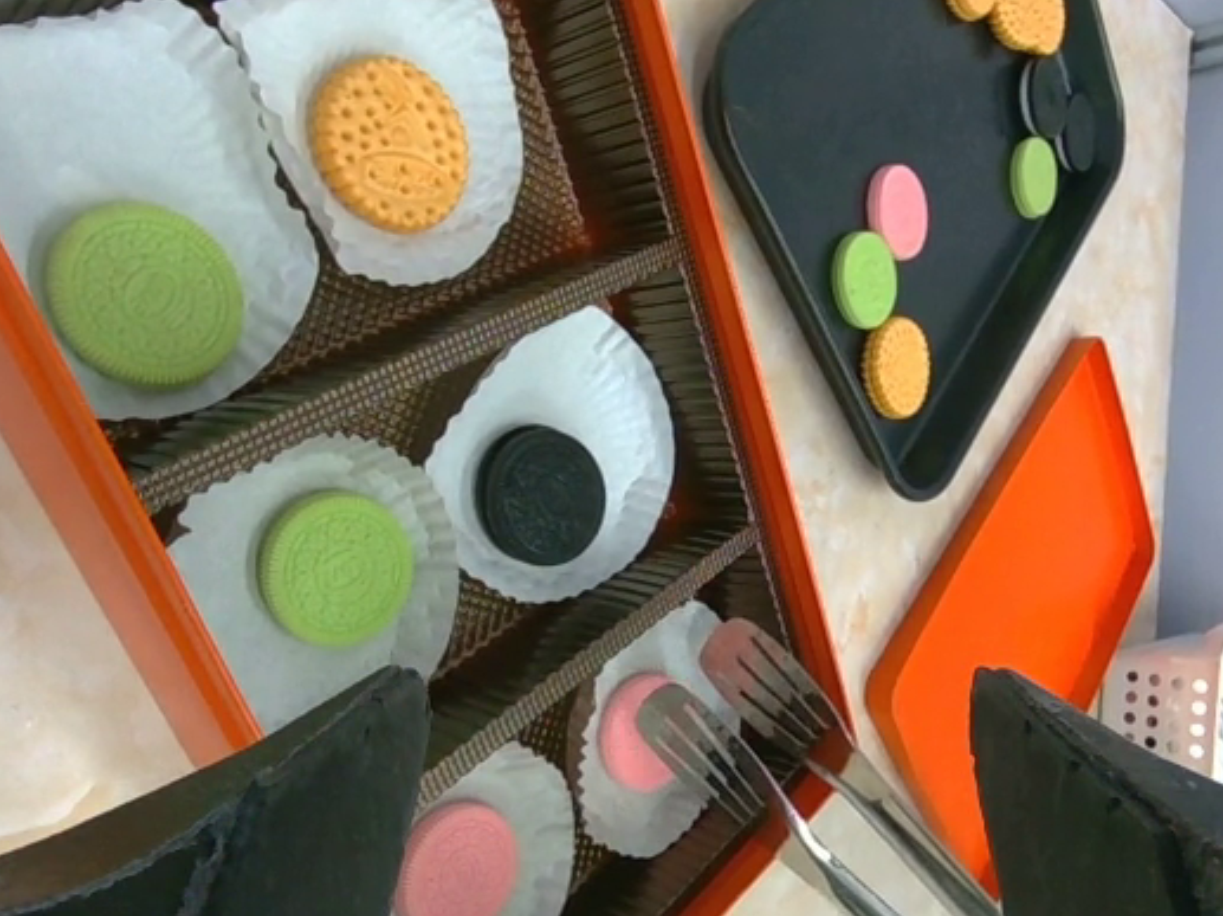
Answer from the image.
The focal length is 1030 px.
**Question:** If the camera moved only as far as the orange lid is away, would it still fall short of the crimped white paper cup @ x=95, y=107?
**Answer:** No.

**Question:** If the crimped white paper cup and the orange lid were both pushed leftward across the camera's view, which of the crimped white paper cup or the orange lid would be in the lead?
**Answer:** The crimped white paper cup.

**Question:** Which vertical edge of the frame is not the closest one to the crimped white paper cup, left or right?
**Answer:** Right.

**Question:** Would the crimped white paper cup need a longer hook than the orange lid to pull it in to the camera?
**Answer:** No.

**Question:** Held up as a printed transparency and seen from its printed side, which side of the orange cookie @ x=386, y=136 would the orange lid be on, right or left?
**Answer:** Right.

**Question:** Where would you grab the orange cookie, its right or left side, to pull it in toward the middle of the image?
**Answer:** Right.

